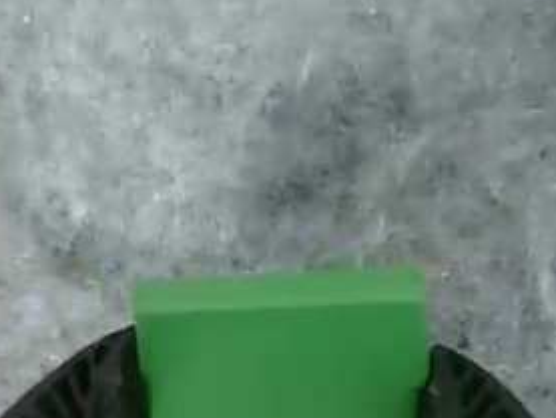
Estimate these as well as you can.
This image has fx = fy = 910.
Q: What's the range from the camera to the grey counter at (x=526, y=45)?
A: About 15.3 cm
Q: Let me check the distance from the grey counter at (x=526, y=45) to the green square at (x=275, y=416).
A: About 7.5 cm
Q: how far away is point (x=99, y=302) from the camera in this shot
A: About 15.8 cm
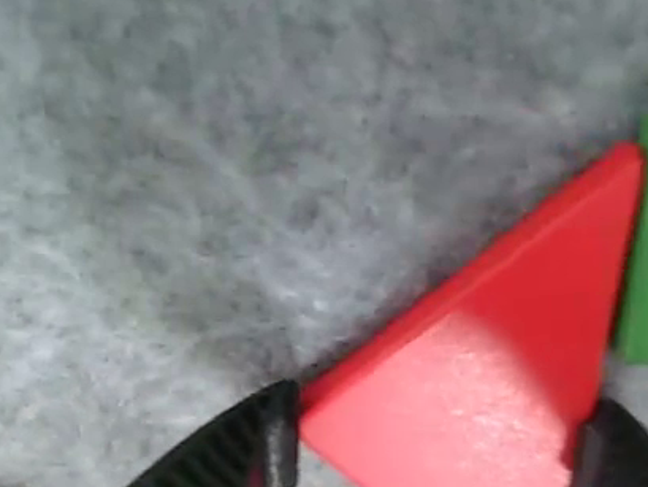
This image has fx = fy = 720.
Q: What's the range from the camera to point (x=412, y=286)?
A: About 11.0 cm
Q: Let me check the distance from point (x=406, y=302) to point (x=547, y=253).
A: About 2.5 cm
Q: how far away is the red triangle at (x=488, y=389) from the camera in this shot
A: About 10.5 cm
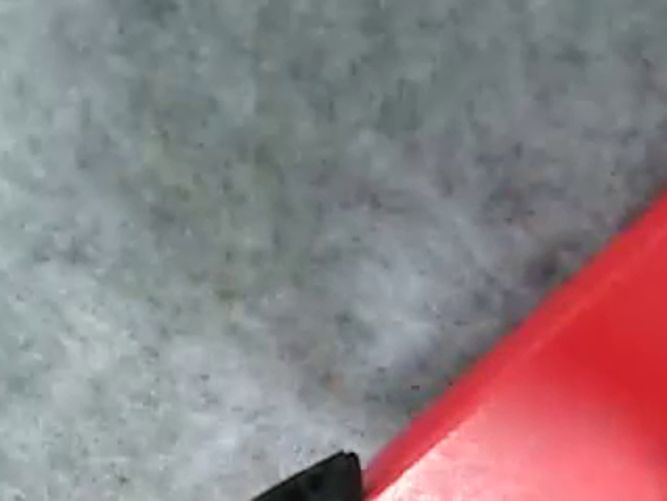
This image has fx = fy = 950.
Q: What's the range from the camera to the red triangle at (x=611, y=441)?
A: About 10.9 cm
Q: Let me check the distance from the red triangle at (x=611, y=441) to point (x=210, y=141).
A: About 6.3 cm
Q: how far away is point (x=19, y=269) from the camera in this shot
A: About 13.9 cm
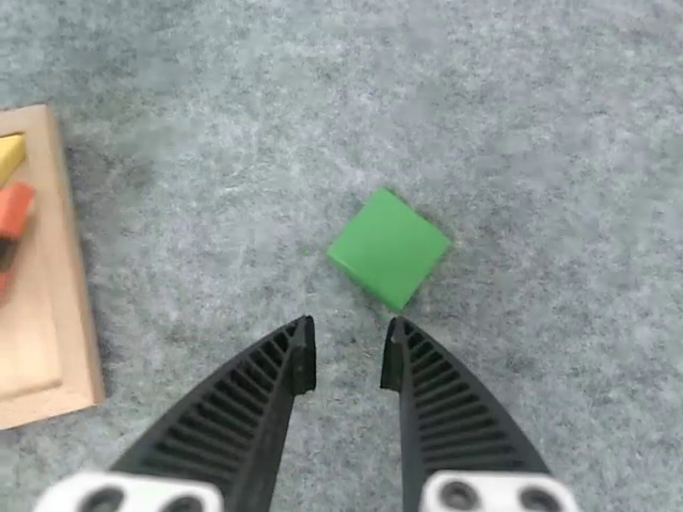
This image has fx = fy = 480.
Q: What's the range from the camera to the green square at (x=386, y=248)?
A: About 18.7 cm
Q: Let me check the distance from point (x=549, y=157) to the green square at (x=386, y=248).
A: About 8.2 cm
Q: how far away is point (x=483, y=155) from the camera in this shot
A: About 20.5 cm
